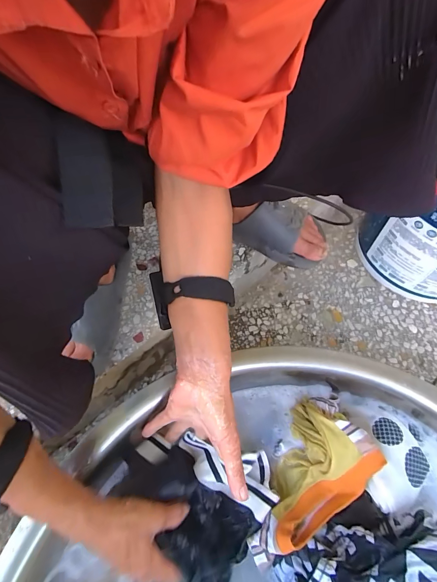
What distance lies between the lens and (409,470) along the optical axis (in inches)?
14.26

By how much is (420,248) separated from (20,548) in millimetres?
658

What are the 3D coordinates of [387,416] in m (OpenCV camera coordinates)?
(0.223, 0.165, 0.401)

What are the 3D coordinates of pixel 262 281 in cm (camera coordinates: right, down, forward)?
(9.2, -2.0, 63.5)

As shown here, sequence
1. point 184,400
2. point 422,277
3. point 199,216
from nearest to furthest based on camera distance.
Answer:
point 199,216 < point 184,400 < point 422,277

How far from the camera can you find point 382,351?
0.559 m

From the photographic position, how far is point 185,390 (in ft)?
1.060

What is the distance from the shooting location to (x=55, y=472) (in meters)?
0.280

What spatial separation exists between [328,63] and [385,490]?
1.411ft

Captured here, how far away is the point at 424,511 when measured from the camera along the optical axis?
34.9cm

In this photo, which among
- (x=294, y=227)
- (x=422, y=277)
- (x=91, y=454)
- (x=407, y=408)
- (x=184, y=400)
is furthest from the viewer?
(x=422, y=277)

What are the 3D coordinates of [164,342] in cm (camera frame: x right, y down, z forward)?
(-9.1, 8.7, 51.2)

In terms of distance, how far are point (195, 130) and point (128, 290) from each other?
34.4 cm

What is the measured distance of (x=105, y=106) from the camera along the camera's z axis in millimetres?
234

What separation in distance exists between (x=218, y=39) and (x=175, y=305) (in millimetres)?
218

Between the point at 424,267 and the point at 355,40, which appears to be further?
the point at 424,267

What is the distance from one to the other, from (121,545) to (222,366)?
197 mm

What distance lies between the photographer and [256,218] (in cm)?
49.5

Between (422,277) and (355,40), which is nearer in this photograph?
(355,40)

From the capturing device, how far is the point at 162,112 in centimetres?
22.5

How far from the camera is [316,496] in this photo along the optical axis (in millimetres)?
358

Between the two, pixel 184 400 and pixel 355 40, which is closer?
pixel 355 40

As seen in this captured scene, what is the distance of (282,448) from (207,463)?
4.12 inches
